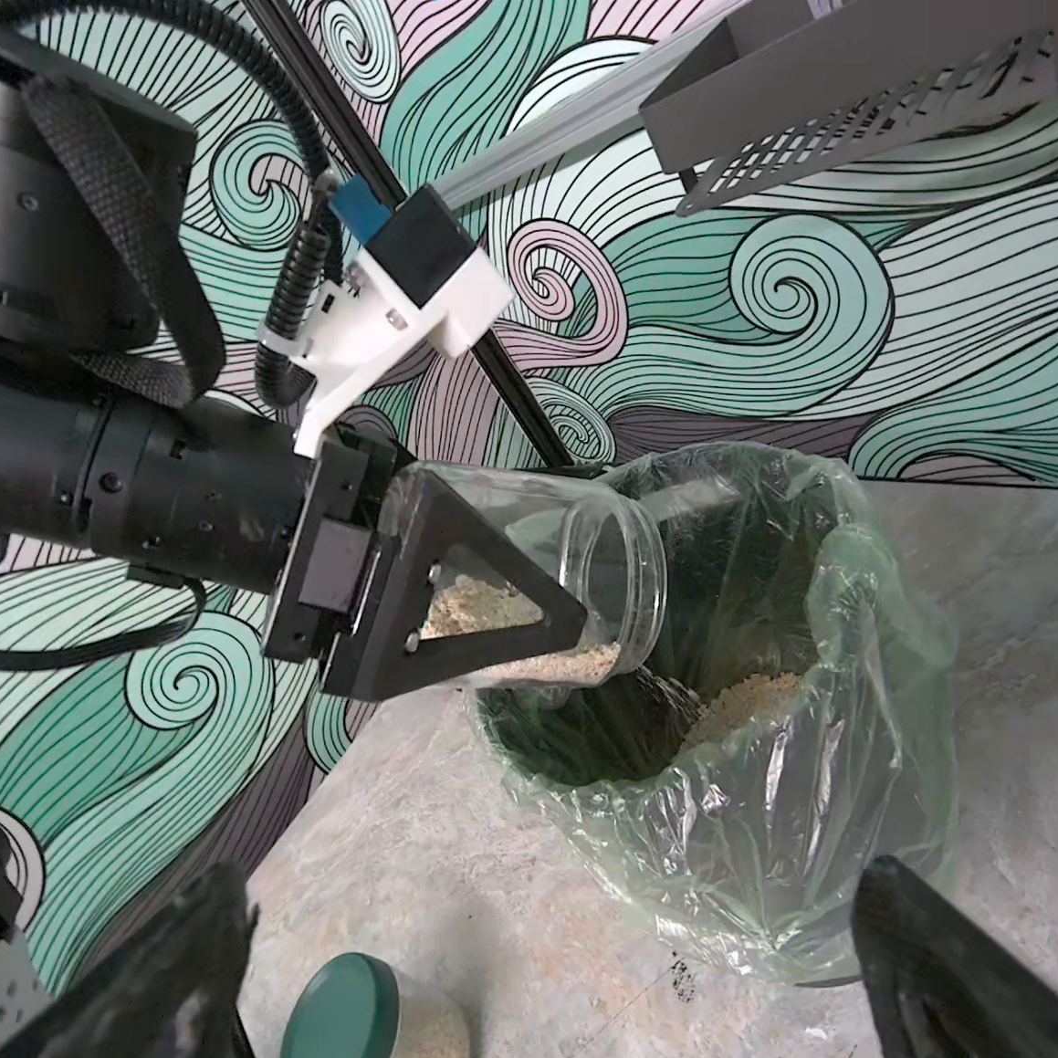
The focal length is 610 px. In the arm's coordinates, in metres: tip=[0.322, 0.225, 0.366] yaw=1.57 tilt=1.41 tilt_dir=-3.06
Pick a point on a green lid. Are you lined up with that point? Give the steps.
Green lid: at (341, 1032)
Going straight down, the gripper lands: below the image
Error right in the image ≈ -0.283 m
Error up in the image ≈ 0.090 m
Image right, in the arm's axes = (cos(yaw), sin(yaw)) = (cos(1.57), sin(1.57)) = (0.001, 1.000)
Image up, in the arm's axes = (-sin(yaw), cos(yaw)) = (-1.000, 0.001)
Move = error right * image right + error up * image up = -0.283 * (0.001, 1.000) + 0.090 * (-1.000, 0.001) = (-0.090, -0.283) m
New position = tip + move = (0.322, 0.225) + (-0.090, -0.283) = (0.232, -0.058) m
Length of the move = sqrt((-0.090)^2 + (-0.283)^2) = 0.297 m
Lined up (within 0.02 m)? 0.297 >= 0.02, so no
